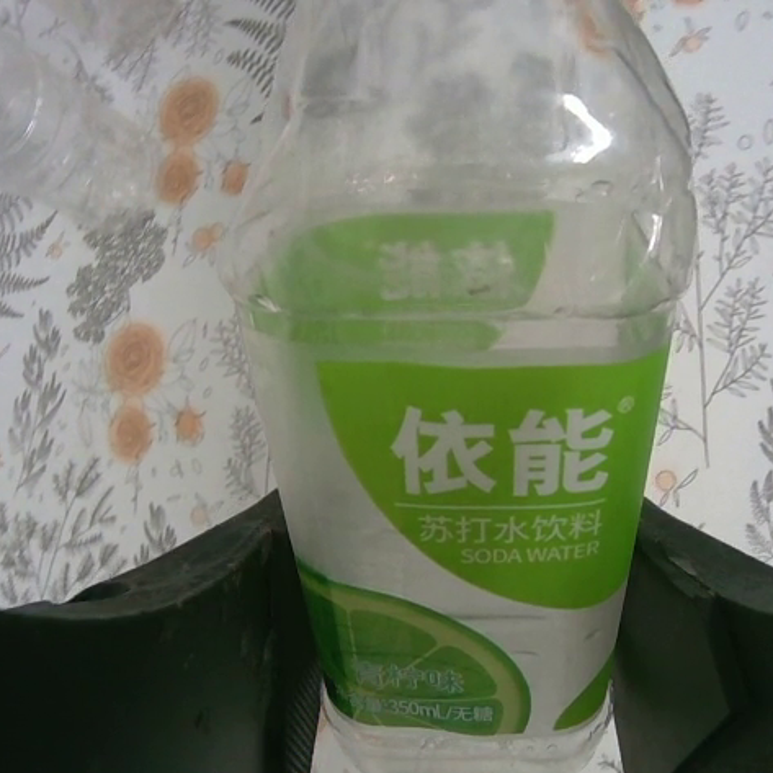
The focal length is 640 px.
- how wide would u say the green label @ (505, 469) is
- 37 mm.
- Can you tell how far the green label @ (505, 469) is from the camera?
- 77 mm.
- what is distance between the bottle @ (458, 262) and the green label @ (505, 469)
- 26 mm.
